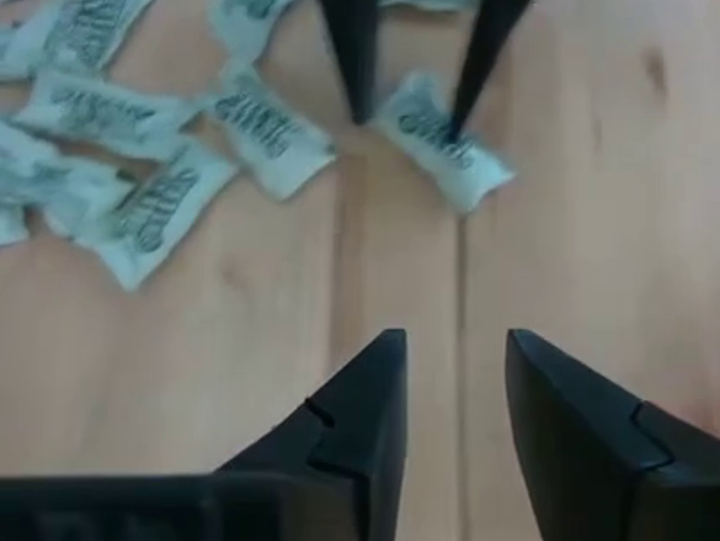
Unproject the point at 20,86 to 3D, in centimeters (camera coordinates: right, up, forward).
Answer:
(-12.2, 6.7, 22.0)

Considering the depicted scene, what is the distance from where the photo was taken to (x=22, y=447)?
0.187 metres

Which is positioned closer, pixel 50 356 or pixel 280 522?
pixel 280 522

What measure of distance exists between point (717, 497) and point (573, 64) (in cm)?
21.3

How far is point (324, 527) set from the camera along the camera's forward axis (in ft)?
0.150

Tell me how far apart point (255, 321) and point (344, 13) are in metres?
0.103

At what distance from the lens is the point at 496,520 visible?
0.178m

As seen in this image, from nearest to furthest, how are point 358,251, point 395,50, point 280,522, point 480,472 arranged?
point 280,522 < point 480,472 < point 358,251 < point 395,50

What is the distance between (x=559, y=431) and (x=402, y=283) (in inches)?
4.89

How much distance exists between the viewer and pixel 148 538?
0.038 metres

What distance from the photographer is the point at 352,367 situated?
8.8 cm

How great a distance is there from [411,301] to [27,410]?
0.125 metres

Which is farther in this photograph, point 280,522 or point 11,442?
point 11,442

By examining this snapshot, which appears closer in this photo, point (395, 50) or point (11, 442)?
point (11, 442)

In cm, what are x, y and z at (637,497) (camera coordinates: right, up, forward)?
(2.8, -2.3, 5.7)

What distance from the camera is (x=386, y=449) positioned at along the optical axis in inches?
2.95

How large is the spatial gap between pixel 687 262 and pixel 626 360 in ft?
0.146

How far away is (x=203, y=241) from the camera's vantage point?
20.4 centimetres

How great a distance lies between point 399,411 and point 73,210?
158 millimetres

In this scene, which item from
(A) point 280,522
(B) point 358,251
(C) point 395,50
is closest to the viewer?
(A) point 280,522

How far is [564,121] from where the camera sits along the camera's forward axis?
21.6 centimetres

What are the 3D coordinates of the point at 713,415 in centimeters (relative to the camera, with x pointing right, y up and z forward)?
(12.0, -4.9, 18.5)

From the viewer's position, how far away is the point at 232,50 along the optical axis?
0.729 feet
